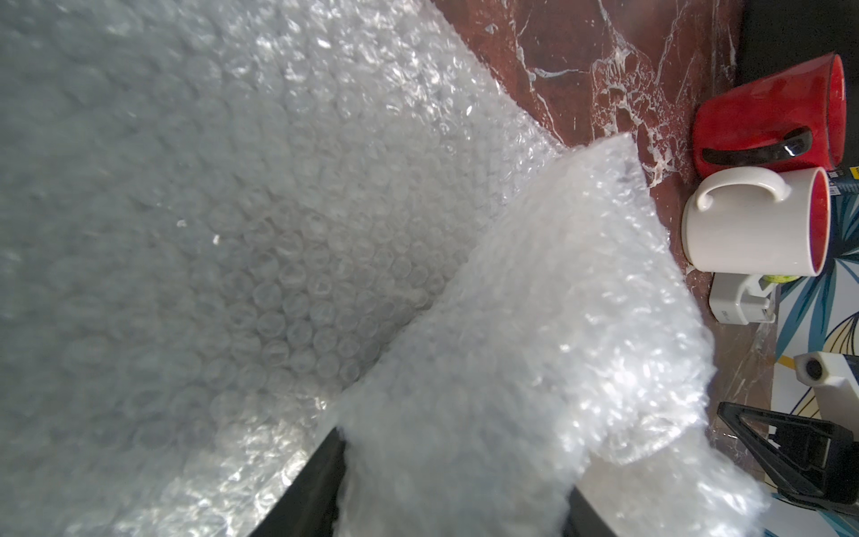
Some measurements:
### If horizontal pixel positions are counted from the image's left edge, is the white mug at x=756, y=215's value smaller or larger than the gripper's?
Larger

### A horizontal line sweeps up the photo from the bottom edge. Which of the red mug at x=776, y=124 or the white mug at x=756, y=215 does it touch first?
The white mug

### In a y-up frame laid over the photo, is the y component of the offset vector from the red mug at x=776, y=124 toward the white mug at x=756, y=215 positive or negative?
Negative

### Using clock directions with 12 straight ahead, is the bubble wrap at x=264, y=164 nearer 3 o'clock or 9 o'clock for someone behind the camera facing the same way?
9 o'clock

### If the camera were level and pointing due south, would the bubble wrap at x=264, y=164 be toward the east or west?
East

